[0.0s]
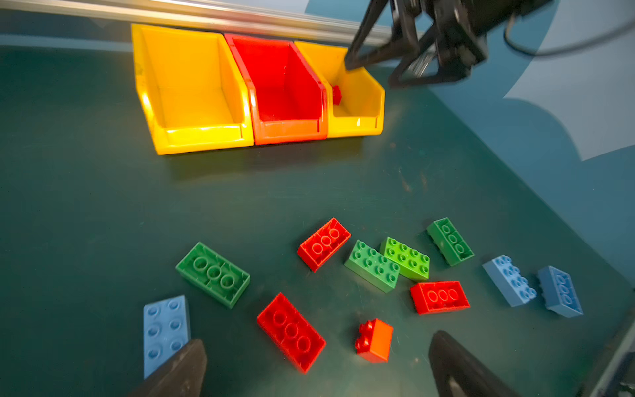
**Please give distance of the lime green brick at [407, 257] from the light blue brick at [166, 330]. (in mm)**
276 millimeters

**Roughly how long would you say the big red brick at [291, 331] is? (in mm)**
65 millimeters

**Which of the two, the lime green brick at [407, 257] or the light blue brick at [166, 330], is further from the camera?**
The lime green brick

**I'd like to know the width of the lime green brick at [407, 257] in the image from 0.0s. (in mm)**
34 millimeters

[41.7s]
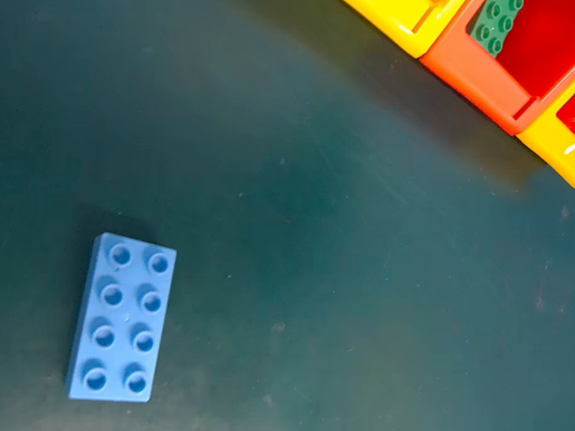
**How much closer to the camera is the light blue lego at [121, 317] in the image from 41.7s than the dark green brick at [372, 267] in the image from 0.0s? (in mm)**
95 millimeters

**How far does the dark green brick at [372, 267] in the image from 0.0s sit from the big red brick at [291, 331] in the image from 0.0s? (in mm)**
120 millimeters

